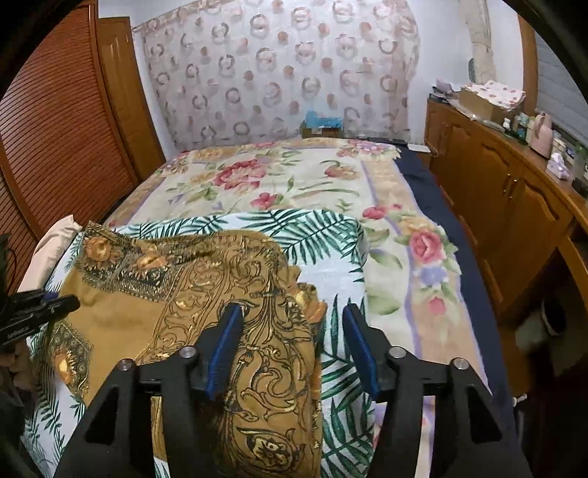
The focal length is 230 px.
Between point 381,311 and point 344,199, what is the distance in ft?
1.380

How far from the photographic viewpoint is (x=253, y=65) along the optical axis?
131.4cm

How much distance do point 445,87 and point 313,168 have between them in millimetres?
1263

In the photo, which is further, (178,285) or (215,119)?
(215,119)

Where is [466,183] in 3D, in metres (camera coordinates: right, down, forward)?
(1.042, -0.405, 1.049)

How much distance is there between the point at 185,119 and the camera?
165.2cm

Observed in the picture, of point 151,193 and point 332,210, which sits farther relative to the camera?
point 151,193

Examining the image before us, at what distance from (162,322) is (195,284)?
1.62 inches

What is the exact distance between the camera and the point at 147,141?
1462 mm

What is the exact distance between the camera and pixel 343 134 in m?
1.502

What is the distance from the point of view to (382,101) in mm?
1379

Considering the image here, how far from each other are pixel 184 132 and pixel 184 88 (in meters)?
0.431

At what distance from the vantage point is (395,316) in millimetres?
470

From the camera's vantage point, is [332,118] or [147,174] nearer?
[147,174]

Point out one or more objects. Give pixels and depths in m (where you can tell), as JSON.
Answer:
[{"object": "floral blanket", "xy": [276, 172], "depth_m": 0.942}, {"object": "bed", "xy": [294, 176], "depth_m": 0.905}, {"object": "louvred wooden door", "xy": [55, 128]}, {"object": "patterned curtain", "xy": [276, 66], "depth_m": 1.317}, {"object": "wooden sideboard", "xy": [495, 191]}]

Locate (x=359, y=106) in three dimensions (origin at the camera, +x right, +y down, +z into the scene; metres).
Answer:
(0.508, -1.099, 1.451)

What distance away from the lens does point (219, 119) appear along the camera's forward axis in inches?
65.25

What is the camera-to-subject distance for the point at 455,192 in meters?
1.197
